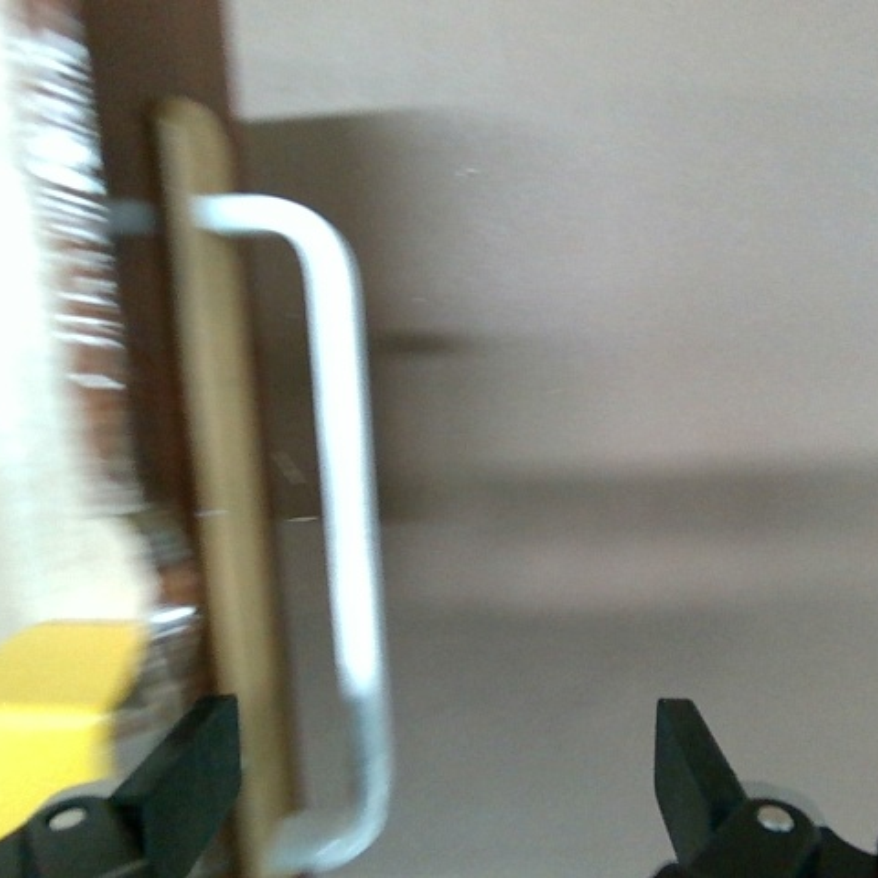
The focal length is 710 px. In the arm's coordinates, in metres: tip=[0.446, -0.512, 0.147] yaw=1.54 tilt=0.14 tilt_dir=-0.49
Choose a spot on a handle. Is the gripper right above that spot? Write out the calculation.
Handle: pixel (315, 840)
Where the gripper would land: (490, 520)
Gap right in the picture ≈ -0.037 m
Gap up in the picture ≈ -0.041 m
Picture right, in the arm's axes = (cos(yaw), sin(yaw)) = (cos(1.54), sin(1.54)) = (0.031, 1.000)
Picture up, in the arm's axes = (-sin(yaw), cos(yaw)) = (-1.000, 0.031)
Move = gap right × picture right + gap up × picture up = -0.037 × (0.031, 1.000) + (-0.041) × (-1.000, 0.031) = (0.040, -0.038) m
Goal = tip + move = (0.446, -0.512) + (0.040, -0.038) = (0.486, -0.550) m
Length of the move = √(0.040² + (-0.038)²) = 0.055 m
Lined up (within 0.02 m)? 0.055 ≥ 0.02, so no
